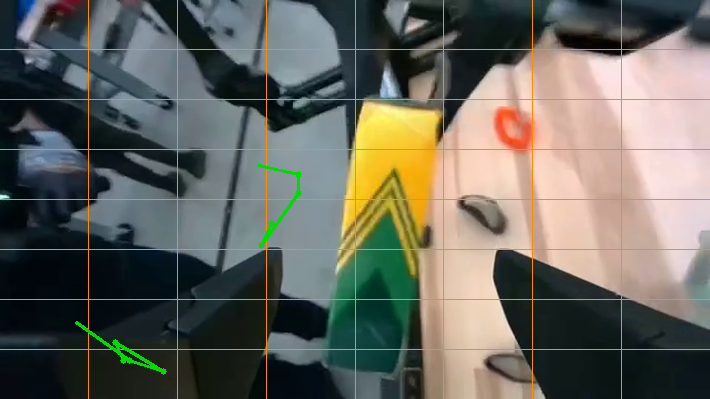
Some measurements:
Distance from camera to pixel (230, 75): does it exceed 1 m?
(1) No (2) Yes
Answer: (1) No
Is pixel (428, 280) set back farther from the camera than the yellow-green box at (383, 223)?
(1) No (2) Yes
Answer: (2) Yes
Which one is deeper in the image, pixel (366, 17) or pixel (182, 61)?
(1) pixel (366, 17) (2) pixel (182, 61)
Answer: (2) pixel (182, 61)
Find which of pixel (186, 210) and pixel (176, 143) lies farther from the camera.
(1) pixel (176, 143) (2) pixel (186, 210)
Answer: (1) pixel (176, 143)
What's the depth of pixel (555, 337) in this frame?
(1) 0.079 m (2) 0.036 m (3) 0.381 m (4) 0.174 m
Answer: (1) 0.079 m
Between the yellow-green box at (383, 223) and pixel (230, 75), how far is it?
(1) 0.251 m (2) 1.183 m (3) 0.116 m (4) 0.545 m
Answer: (4) 0.545 m
